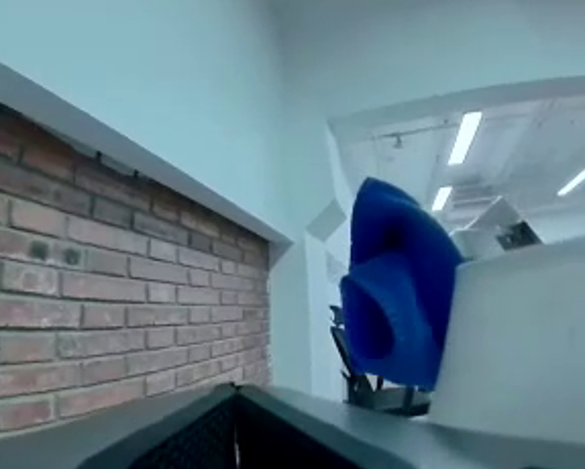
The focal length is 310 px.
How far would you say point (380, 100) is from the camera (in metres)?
1.63

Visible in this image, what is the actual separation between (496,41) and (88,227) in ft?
7.15

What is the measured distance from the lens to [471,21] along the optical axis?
5.124 feet

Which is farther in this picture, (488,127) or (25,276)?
(488,127)

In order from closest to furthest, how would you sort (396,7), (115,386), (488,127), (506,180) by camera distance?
(115,386), (396,7), (488,127), (506,180)

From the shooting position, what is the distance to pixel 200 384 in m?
0.87

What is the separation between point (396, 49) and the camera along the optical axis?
166.3cm

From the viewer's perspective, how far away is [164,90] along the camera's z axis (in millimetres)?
660

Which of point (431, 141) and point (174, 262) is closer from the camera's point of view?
point (174, 262)

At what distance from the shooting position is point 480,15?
5.090 feet

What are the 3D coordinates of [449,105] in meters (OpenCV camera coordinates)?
(0.927, -0.735, 1.667)

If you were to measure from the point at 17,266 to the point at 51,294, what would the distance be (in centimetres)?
8.8

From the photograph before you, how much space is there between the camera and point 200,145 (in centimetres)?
79.7

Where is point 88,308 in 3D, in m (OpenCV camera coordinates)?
(-0.412, 0.157, 0.534)

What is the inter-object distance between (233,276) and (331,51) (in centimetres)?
151.9

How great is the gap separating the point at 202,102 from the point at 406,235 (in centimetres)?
84.1

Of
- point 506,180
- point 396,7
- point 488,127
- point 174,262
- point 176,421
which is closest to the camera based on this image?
point 176,421

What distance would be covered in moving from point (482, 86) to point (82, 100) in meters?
1.85

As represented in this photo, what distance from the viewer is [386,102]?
1.62 m

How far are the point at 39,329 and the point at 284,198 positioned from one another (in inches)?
46.14

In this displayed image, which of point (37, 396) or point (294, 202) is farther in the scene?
point (294, 202)

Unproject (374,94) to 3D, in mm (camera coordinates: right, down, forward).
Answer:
(472, -772, 1646)

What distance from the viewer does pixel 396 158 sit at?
4122 millimetres
